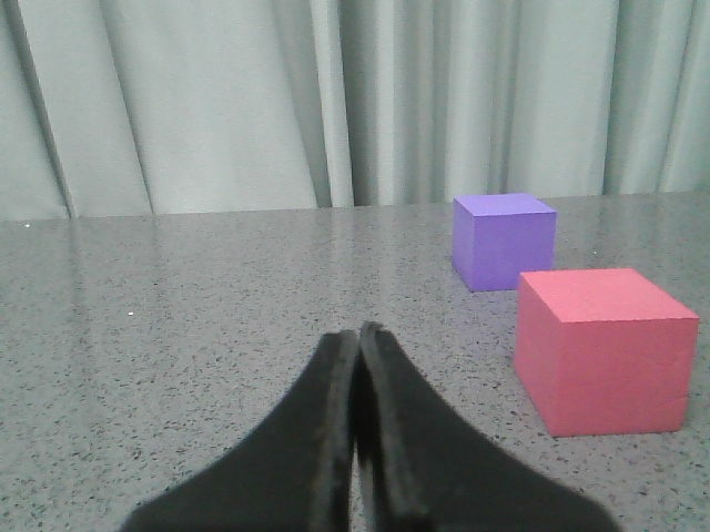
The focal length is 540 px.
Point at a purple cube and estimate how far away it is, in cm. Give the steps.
Location: (504, 232)
Opposite edges: (453, 242), (554, 242)
Apparent size = 554 - 453 = 101 px
Physical size ~ 8.0 cm
Distance from the camera = focal length * physical size / apparent size = 540 * 8.0 / 101 = 42.8 cm
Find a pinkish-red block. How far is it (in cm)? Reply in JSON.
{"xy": [605, 346], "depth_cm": 23.6}
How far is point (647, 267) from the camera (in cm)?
44.3
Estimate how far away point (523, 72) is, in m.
0.649
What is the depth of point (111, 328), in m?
0.374
